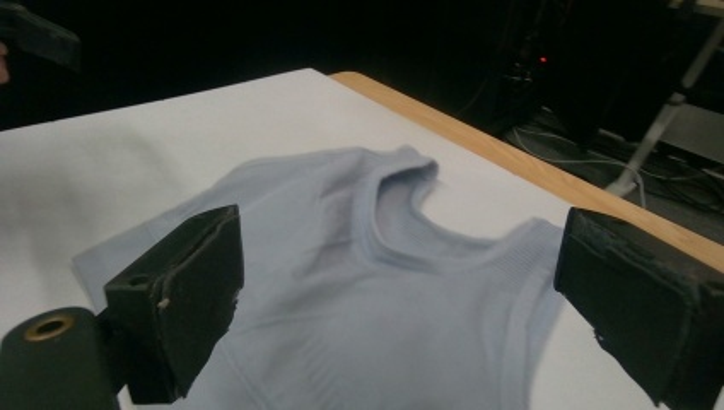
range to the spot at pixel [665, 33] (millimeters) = 1326
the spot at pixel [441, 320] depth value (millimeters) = 251
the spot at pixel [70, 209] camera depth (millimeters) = 328
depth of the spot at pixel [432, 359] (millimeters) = 227
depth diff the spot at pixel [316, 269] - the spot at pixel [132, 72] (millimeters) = -512
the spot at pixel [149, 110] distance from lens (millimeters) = 484
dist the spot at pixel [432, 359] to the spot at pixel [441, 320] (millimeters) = 31
